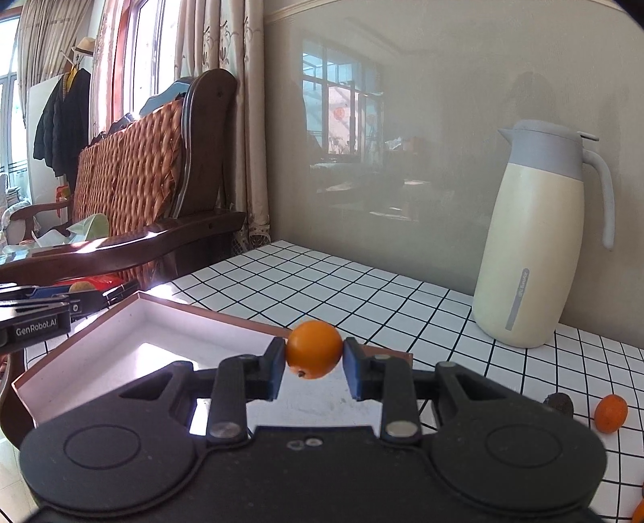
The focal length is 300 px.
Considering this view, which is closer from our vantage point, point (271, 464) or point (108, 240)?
point (271, 464)

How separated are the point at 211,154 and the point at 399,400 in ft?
2.105

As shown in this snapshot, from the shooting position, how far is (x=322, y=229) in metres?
0.623

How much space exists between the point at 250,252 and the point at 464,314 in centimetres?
40.9

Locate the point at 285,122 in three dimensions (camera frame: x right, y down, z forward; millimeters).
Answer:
(-63, -325, 592)

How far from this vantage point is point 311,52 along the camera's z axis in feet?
1.619

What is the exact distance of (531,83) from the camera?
0.942 feet

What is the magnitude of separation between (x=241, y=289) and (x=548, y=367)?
0.442 m

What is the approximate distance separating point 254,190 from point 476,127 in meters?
0.476

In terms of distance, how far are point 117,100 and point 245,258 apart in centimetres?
175.2

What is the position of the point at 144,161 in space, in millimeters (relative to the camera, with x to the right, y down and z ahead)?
(-438, -289, 645)

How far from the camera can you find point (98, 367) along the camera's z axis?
0.262m

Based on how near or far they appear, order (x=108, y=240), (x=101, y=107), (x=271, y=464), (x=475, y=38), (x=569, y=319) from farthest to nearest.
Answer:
(x=101, y=107) → (x=108, y=240) → (x=569, y=319) → (x=475, y=38) → (x=271, y=464)

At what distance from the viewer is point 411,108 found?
426 millimetres

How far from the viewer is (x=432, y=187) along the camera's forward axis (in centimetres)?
45.2

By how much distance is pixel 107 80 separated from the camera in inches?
49.01

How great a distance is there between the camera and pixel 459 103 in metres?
0.375

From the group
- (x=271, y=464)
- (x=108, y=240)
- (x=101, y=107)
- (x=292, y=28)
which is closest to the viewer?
(x=271, y=464)

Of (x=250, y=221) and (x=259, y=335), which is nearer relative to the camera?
(x=259, y=335)

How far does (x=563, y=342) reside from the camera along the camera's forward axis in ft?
0.984

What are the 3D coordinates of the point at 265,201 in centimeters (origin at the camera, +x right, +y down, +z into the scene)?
(-11.3, -16.4, 67.1)

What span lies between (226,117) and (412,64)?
407mm

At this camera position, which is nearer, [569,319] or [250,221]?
[569,319]
